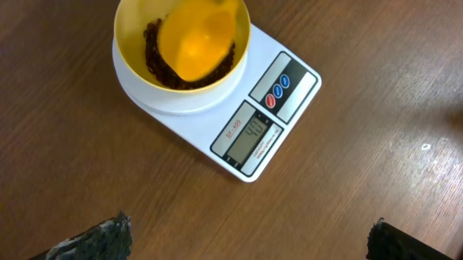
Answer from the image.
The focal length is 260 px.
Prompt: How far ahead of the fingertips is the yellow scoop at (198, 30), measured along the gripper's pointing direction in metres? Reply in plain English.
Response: Moving straight along its axis, the tool tip reaches the level of the yellow scoop at (198, 30) after 0.190 m.

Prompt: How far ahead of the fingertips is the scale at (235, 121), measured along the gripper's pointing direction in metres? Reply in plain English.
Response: Moving straight along its axis, the tool tip reaches the level of the scale at (235, 121) after 0.194 m.

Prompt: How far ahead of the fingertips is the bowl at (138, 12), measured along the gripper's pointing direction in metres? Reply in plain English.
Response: Moving straight along its axis, the tool tip reaches the level of the bowl at (138, 12) after 0.201 m.

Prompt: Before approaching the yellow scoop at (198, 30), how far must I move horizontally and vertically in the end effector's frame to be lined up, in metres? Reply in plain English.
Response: Aligning the claw with the yellow scoop at (198, 30) in gripper coordinates takes 0.051 m left and 0.061 m up.

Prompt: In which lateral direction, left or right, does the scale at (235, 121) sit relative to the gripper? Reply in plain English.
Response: With respect to the fingers, the scale at (235, 121) is located on the left.

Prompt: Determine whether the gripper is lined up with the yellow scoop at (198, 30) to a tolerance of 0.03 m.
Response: No

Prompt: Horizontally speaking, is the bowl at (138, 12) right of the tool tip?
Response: No

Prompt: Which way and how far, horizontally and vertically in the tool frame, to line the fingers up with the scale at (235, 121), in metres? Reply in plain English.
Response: The sideways and vertical offset from the gripper's axis to the scale at (235, 121) is 0.021 m left and 0.031 m down.

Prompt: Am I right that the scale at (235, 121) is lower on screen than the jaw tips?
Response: No.

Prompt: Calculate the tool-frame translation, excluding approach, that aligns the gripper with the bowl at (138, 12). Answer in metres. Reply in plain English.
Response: The sideways and vertical offset from the gripper's axis to the bowl at (138, 12) is 0.109 m left and 0.077 m up.

